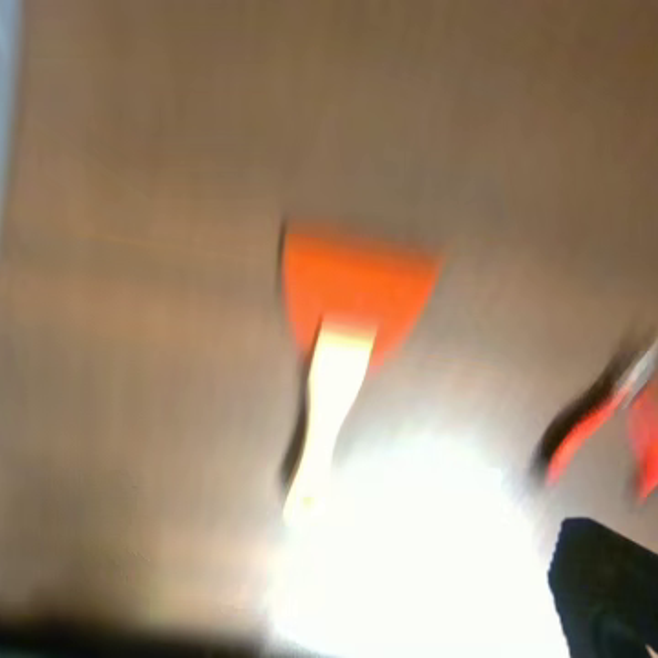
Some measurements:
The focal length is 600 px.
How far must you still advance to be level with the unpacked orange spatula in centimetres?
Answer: 27.6 centimeters.
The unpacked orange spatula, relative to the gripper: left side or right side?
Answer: Right.
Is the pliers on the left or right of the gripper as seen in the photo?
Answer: Right.
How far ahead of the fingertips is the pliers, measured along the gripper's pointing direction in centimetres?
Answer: 26.5 centimeters.
